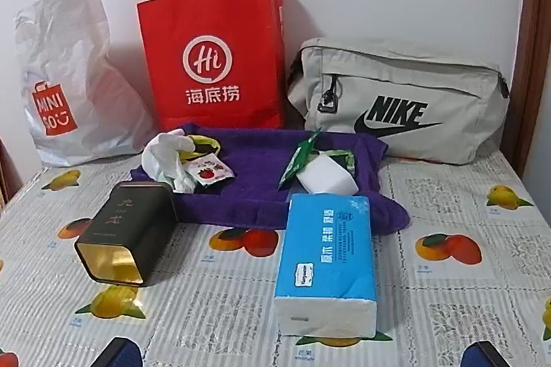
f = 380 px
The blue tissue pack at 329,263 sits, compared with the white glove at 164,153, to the right in the photo.
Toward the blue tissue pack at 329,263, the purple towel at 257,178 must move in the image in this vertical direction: down.
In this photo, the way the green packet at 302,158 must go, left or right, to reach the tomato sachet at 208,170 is left.
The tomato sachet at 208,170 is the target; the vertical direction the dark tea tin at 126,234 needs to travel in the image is up.
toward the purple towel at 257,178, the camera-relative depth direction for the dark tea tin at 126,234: farther
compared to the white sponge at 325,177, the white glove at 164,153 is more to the left in this shot.
